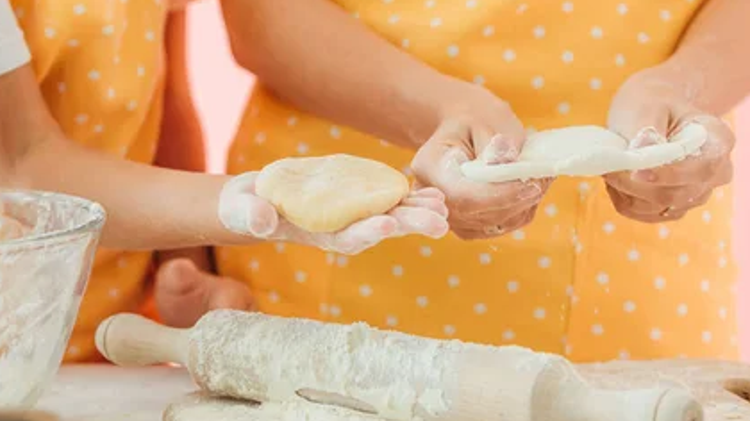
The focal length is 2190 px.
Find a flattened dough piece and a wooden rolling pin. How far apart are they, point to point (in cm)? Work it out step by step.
Flattened dough piece: at (584, 154), depth ≈ 152.7 cm
Wooden rolling pin: at (400, 375), depth ≈ 146.5 cm
Difference across the image ≈ 19.7 cm
Depth difference = 152.7 - 146.5 = 6.2 cm
Total distance = √(difference across the image² + depth difference²) = √(19.7² + 6.2²) = 20.7 cm
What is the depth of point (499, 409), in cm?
142.5
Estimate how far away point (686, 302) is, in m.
1.96
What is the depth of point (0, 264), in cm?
124.5
